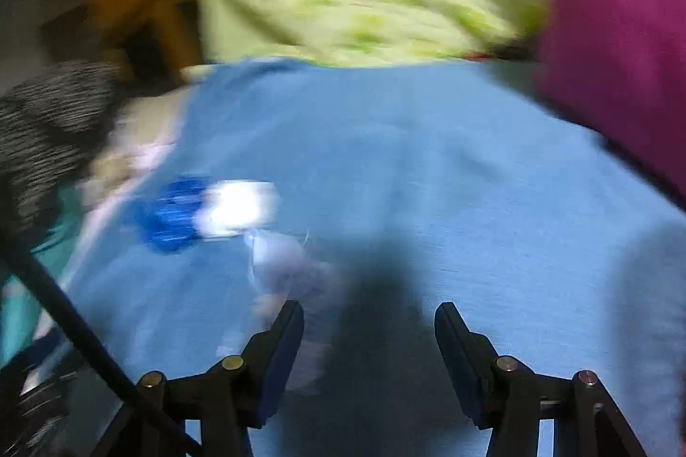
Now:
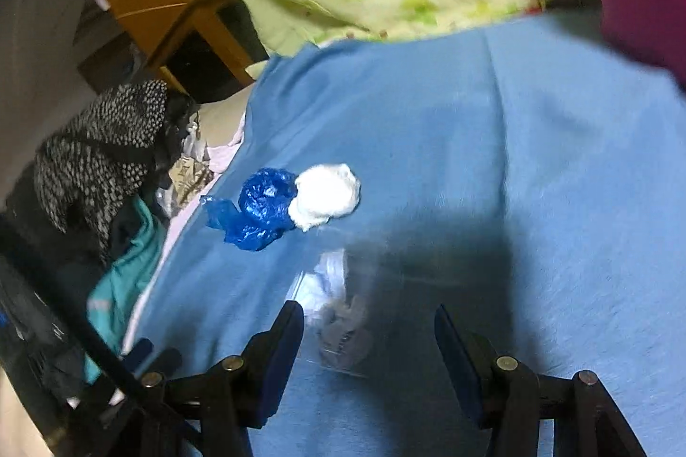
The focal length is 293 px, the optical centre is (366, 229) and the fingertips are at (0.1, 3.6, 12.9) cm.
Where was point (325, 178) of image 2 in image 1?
[238, 194]
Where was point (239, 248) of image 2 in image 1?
[154, 250]
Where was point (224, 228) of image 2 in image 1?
[142, 228]
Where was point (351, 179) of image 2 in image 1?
[266, 196]
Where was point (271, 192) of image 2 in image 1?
[188, 198]
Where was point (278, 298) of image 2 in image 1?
[186, 302]
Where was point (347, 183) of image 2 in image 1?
[259, 200]
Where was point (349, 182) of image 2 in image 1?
[263, 199]
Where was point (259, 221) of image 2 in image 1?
[174, 226]
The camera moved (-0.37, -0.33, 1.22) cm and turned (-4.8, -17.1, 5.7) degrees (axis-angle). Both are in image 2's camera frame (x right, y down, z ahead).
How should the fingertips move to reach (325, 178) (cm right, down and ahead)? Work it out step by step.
Match in image 1: (238, 194)
Lens distortion: small
Corrected for the turn = (238, 194) rotated by (4.8, 17.1, -5.7) degrees = (328, 180)
Disparity in x = 328 - 325 = 3 px, too small to triangulate
Depth by eye: about 24.2 cm
Right of the camera = (x - centre x) * depth / focal length = (325 - 366) * 24.2 / 293 = -3.4 cm
Down from the camera = (y - centre y) * depth / focal length = (178 - 229) * 24.2 / 293 = -4.2 cm
Offset = (right, down, depth) - fingertips = (-3.4, -4.2, 24.2) - (0.1, 3.6, 12.9) = (-3.5, -7.8, 11.3) cm
Is that point where the fingertips would close? no
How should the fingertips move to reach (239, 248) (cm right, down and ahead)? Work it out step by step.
Match in image 1: (154, 250)
Lens distortion: too large to triangulate
Depth by eye: about 29.4 cm
Right of the camera: about -13.6 cm
Down from the camera: about 2.1 cm
Offset = (right, down, depth) - fingertips = (-13.6, 2.1, 29.4) - (0.1, 3.6, 12.9) = (-13.7, -1.5, 16.5) cm
Is that point where the fingertips would close? no
